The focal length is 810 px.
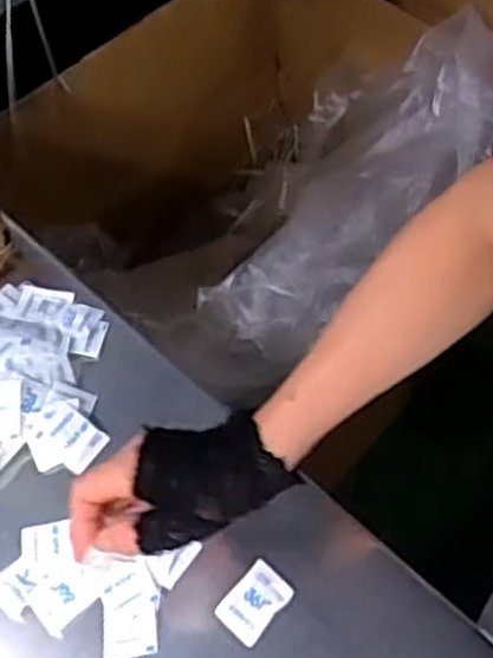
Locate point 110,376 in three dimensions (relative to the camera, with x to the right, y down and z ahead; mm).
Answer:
(-107, 36, 679)

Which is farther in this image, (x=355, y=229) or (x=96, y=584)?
(x=355, y=229)

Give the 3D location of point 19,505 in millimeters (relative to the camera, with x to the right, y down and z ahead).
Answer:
(-164, 127, 638)

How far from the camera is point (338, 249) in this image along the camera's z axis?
33.01 inches

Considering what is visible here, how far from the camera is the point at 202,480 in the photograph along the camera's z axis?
47.7 centimetres

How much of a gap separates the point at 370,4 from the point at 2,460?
0.79 metres

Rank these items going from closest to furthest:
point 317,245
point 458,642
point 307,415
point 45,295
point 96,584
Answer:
point 307,415 < point 458,642 < point 96,584 < point 45,295 < point 317,245

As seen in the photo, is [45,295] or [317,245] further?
[317,245]

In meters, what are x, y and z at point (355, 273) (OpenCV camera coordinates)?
(0.112, -0.058, 0.819)

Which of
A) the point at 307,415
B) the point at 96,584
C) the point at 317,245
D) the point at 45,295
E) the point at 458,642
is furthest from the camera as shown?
the point at 317,245

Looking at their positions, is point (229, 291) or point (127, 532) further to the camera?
point (229, 291)

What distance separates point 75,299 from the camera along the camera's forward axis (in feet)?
2.36

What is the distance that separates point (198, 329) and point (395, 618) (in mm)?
360

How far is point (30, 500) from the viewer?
2.095 feet

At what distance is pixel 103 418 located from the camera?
2.164 feet

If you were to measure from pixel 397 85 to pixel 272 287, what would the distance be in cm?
35.5

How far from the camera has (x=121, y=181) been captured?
1.25m

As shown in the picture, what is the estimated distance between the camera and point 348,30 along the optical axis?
1.19 m

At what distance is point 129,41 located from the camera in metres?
1.13

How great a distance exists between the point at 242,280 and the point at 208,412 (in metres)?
0.23

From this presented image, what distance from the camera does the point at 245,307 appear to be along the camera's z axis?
830 millimetres

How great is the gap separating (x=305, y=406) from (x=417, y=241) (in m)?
0.12

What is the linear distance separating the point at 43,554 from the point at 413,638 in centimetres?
26.3
